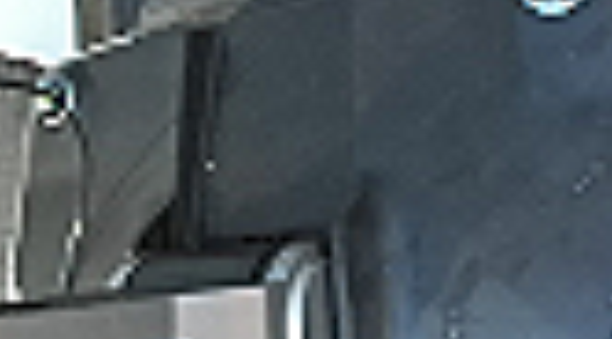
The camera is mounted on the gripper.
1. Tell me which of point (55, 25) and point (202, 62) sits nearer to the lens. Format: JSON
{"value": "point (202, 62)"}
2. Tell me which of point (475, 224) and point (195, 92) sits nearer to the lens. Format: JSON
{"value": "point (475, 224)"}
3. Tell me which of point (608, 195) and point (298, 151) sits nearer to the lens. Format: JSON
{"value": "point (608, 195)"}
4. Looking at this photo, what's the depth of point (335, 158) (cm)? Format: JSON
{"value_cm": 58.8}
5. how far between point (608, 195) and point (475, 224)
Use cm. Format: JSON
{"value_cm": 9.5}
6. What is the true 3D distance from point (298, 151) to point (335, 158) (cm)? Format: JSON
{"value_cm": 4.1}
